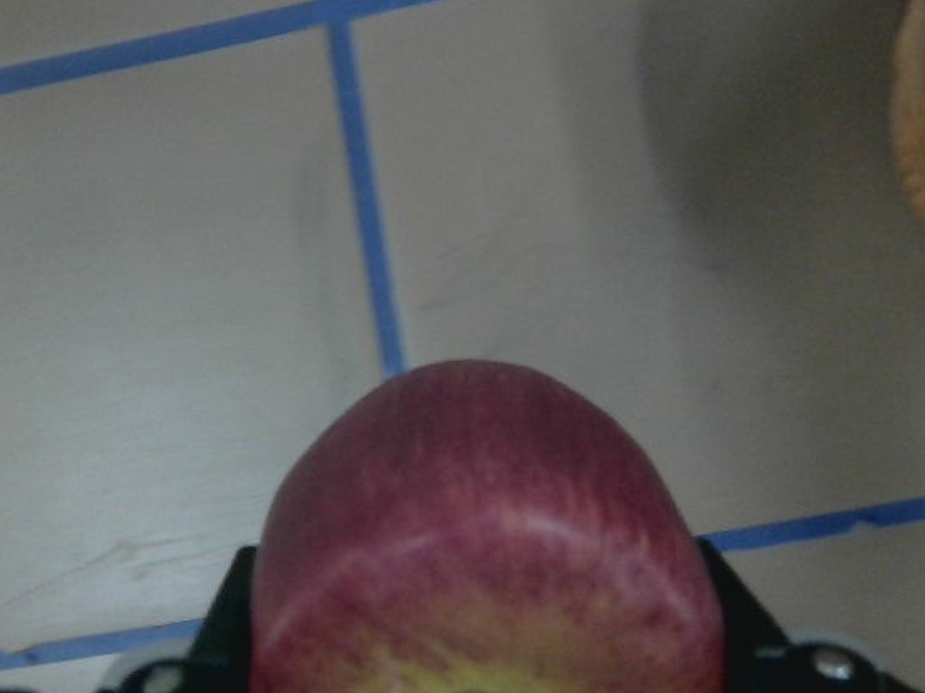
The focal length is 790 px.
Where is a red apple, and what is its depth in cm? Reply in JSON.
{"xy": [478, 538], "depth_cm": 11.5}
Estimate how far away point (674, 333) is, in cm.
31.1
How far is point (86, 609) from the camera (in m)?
0.336
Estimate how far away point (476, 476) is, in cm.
12.1
